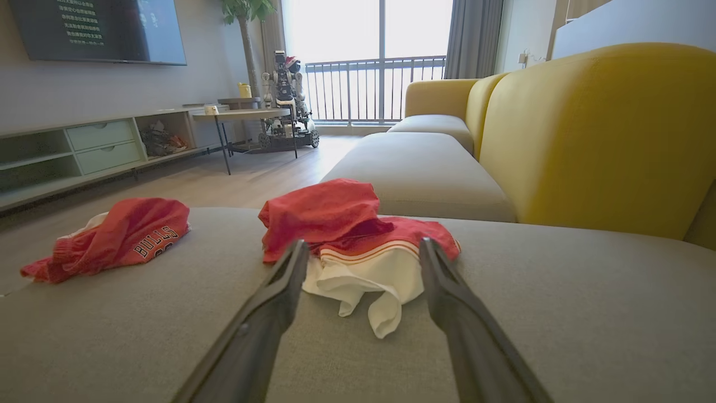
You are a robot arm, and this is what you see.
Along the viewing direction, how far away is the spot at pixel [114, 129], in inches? 73.7 in
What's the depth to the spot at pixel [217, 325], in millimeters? 285 mm
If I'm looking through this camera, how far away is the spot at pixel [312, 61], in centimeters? 406.1 cm
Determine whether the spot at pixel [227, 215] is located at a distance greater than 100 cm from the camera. no
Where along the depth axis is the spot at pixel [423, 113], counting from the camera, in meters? 2.863 m
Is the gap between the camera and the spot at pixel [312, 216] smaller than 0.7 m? yes
